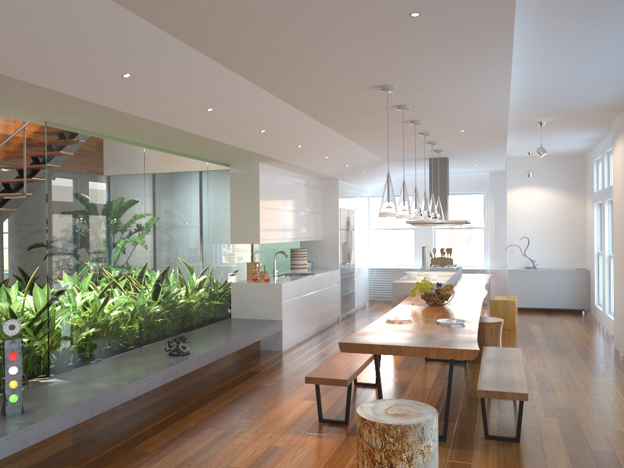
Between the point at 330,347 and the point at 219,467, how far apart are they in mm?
3593

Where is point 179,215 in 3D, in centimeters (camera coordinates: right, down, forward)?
(-138, -19, 586)

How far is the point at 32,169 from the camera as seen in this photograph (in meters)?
6.32

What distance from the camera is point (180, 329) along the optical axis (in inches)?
231

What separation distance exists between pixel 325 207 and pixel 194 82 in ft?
18.0

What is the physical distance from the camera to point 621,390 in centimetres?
495

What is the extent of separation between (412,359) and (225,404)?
2.39 metres

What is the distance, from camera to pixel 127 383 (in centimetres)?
398

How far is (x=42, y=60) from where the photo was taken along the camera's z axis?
2939 mm

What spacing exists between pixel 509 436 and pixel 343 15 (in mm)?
2967

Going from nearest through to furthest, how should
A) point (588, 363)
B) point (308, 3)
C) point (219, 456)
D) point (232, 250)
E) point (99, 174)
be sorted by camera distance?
1. point (308, 3)
2. point (219, 456)
3. point (99, 174)
4. point (588, 363)
5. point (232, 250)

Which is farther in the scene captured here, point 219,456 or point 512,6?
point 219,456

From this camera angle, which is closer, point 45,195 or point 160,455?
point 160,455

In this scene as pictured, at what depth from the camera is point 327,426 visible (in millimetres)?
4131

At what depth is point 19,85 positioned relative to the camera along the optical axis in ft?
10.4

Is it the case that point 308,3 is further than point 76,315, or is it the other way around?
point 76,315

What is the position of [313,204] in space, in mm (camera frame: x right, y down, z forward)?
(20, -463, 8738)

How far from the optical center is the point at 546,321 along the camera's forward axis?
8649 mm

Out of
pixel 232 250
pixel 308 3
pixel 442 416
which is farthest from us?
pixel 232 250

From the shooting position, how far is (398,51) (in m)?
3.42

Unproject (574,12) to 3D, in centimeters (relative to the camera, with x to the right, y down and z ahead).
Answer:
(154, -130, 330)

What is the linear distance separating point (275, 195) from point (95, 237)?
9.84 feet

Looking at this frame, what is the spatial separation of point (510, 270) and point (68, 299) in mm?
7623
